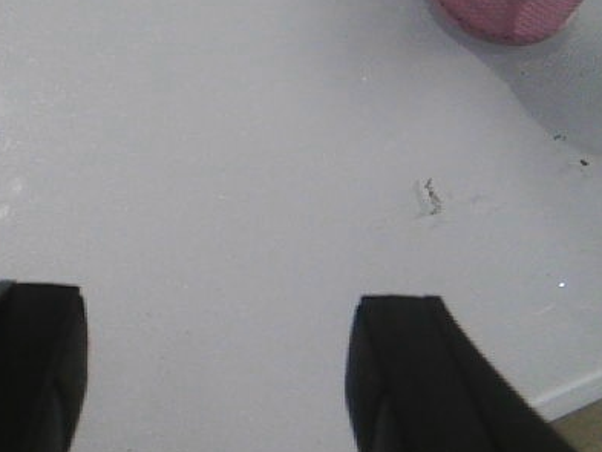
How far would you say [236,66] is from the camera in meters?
0.350

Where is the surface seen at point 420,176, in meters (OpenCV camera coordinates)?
(0.054, -0.022, 0.347)

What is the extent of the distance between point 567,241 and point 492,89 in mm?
79

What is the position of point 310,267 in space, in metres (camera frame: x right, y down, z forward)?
(0.004, 0.017, 0.323)

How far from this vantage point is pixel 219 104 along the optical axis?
34.2 cm

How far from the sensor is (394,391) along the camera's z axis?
95mm

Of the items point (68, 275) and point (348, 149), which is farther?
point (348, 149)

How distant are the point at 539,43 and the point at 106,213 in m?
0.229

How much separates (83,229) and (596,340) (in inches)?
8.66

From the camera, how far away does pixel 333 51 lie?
0.362m

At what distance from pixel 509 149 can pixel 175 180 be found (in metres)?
0.155

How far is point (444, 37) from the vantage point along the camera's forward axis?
0.375 m

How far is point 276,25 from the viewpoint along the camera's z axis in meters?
0.361

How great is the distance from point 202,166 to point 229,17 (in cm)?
8.0

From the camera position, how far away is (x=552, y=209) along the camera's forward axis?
35.2 cm

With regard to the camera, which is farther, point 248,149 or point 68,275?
point 248,149

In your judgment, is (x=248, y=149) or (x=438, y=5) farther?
(x=438, y=5)

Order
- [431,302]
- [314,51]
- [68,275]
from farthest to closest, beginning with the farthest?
[314,51] > [68,275] > [431,302]

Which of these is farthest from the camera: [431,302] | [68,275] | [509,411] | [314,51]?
[314,51]

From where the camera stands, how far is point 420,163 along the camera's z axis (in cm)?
34.9

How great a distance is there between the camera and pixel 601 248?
0.350 metres

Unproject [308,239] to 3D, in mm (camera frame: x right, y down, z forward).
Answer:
(3, 6, 327)
